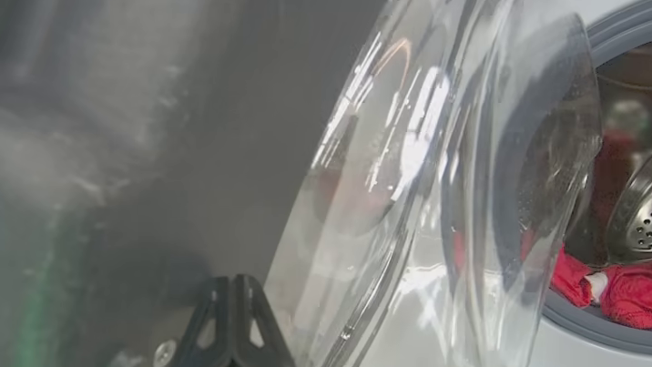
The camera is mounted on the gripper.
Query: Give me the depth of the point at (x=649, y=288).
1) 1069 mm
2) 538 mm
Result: 2) 538 mm
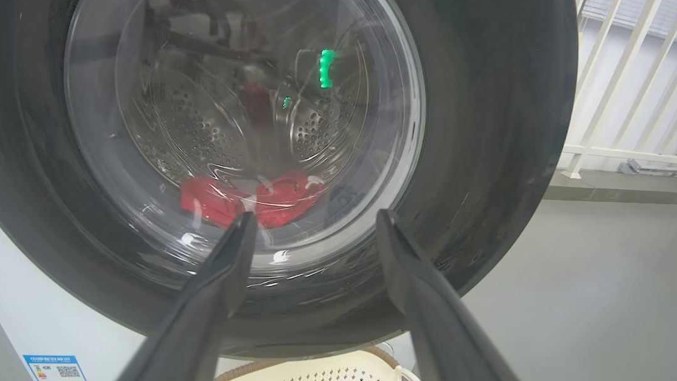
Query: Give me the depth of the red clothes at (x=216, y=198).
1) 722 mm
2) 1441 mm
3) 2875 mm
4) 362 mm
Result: 4) 362 mm
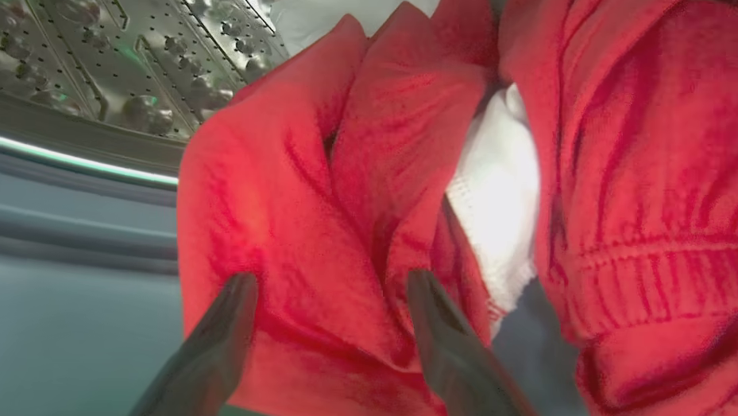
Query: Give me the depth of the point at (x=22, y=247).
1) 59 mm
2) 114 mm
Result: 2) 114 mm
